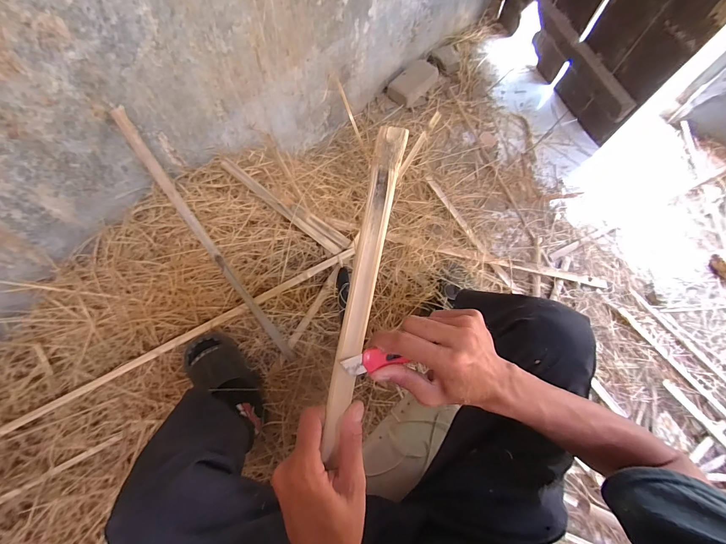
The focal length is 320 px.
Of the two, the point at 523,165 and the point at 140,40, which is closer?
the point at 140,40

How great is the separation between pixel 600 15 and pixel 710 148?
2.042 ft

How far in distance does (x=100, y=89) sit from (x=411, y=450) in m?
0.91

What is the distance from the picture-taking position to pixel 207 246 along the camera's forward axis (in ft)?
2.42

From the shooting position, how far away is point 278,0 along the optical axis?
0.73 m

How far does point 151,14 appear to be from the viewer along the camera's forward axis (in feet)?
1.91

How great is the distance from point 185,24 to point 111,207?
1.434ft

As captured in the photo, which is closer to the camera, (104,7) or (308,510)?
(308,510)

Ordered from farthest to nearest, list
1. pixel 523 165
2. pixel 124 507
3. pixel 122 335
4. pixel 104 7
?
pixel 523 165, pixel 122 335, pixel 104 7, pixel 124 507

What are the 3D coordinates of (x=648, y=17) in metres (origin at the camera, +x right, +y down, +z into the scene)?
(0.812, -0.726, 0.908)

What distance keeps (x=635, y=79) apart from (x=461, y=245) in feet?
2.38

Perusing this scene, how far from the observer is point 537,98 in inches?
52.11

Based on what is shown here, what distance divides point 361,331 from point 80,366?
0.84m

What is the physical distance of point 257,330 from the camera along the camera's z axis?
0.84 m

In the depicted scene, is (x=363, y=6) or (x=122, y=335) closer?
(x=122, y=335)

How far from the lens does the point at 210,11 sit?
64.8cm

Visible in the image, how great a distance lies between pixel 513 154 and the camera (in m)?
1.21

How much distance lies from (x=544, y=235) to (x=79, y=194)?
1.27 meters

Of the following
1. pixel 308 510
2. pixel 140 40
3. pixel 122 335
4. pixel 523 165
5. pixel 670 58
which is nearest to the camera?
pixel 308 510

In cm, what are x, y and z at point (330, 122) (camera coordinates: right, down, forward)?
(-11.7, -54.1, 115.5)

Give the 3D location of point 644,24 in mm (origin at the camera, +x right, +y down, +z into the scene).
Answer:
(812, -713, 919)

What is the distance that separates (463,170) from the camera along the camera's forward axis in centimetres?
115.3

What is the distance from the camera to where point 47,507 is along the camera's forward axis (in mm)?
709
